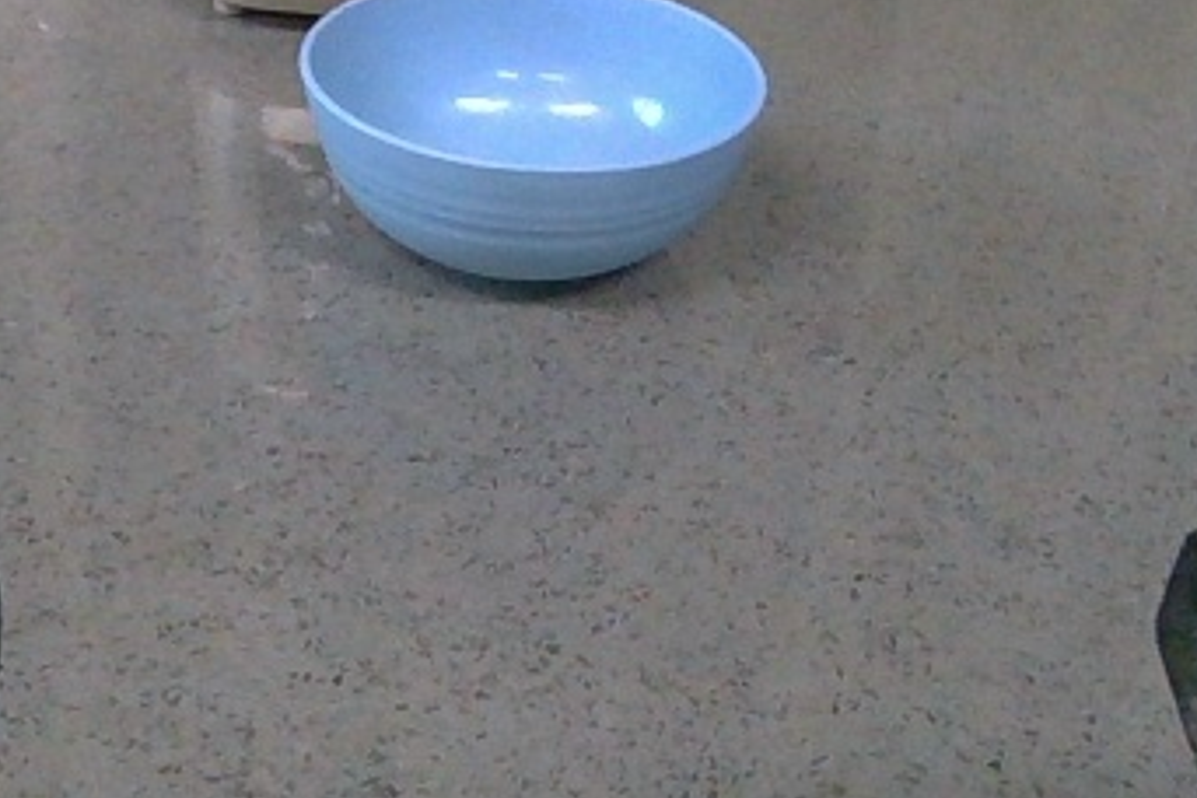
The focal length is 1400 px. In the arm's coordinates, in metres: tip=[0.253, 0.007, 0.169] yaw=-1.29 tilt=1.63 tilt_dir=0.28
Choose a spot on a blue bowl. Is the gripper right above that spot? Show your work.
Blue bowl: at (537, 124)
Spot straight below the gripper: below the picture
Error right in the picture ≈ 0.028 m
Error up in the picture ≈ 0.358 m
Picture right, in the arm's axes = (cos(yaw), sin(yaw)) = (cos(-1.29), sin(-1.29)) = (0.277, -0.961)
Picture up, in the arm's axes = (-sin(yaw), cos(yaw)) = (0.961, 0.277)
Move = error right × picture right + error up × picture up = 0.028 × (0.277, -0.961) + 0.358 × (0.961, 0.277) = (0.352, 0.072) m
New position = tip + move = (0.253, 0.007) + (0.352, 0.072) = (0.605, 0.079) m
Distance to move = √(0.352² + 0.072²) = 0.359 m
Lined up (within 0.02 m)? 0.359 ≥ 0.02, so no
